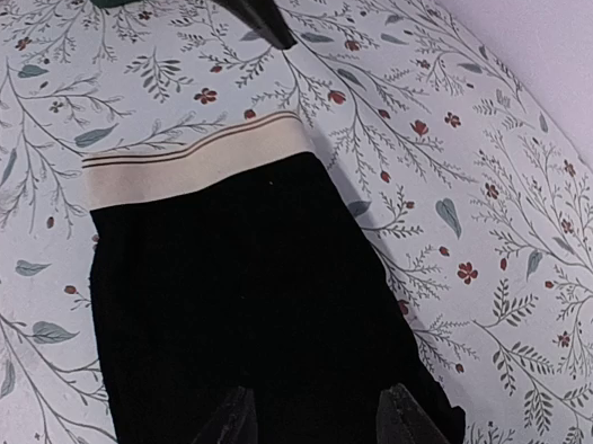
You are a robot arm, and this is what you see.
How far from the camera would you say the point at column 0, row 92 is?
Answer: 252mm
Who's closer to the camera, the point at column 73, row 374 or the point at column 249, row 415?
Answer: the point at column 249, row 415
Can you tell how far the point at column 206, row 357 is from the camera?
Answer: 204mm
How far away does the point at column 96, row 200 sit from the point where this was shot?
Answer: 208mm
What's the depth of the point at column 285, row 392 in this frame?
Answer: 200mm
